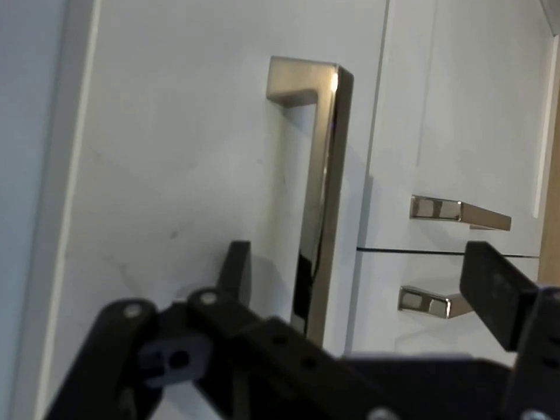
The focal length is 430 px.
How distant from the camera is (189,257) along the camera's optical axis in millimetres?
144

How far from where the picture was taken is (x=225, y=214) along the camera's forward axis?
15.5 cm

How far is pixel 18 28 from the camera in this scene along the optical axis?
0.359 feet

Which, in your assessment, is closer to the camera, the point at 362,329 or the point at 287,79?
the point at 287,79

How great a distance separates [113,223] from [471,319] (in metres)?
0.421

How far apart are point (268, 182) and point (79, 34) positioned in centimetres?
8.3

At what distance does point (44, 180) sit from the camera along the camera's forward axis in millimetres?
117

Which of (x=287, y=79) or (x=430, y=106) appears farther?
(x=430, y=106)

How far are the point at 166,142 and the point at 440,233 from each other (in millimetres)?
263

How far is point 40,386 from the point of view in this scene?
0.368 ft

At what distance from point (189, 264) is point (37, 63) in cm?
7.3

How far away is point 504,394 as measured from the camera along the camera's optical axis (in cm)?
7.6

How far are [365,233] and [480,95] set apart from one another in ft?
0.785

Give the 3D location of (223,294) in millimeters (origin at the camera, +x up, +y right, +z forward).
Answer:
(-23, -16, 118)

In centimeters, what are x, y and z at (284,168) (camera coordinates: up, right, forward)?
(1.7, 0.2, 17.9)

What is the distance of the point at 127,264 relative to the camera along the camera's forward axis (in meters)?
0.127

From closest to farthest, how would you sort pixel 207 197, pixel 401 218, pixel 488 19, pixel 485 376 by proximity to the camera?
pixel 485 376 → pixel 207 197 → pixel 401 218 → pixel 488 19

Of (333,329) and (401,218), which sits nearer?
(333,329)

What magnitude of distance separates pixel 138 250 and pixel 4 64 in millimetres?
60

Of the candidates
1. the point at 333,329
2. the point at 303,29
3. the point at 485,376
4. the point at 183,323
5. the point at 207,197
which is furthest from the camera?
the point at 333,329

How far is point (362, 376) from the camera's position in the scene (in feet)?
0.263

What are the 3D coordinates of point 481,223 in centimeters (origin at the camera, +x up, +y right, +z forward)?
(-1.0, 14.5, 31.3)

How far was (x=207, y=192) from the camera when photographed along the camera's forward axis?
148 mm
